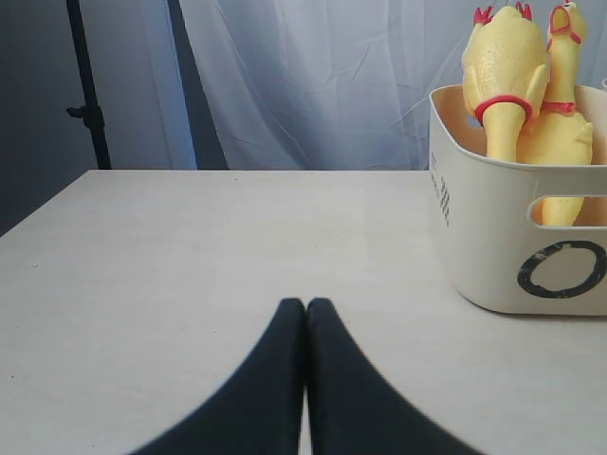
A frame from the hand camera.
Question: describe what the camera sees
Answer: A pale tabletop with a cream bin of yellow rubber chickens on the right, a translucent sheet behind it, and dark gripper fingers at the bottom edge.

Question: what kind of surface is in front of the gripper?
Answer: A flat, pale, mostly bare tabletop.

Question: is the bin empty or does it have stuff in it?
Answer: It has stuff in it, piled up past the rim.

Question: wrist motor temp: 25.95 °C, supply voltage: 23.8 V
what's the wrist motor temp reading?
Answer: 25.95 °C

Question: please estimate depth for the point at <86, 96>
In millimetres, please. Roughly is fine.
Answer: Approx. 792mm.

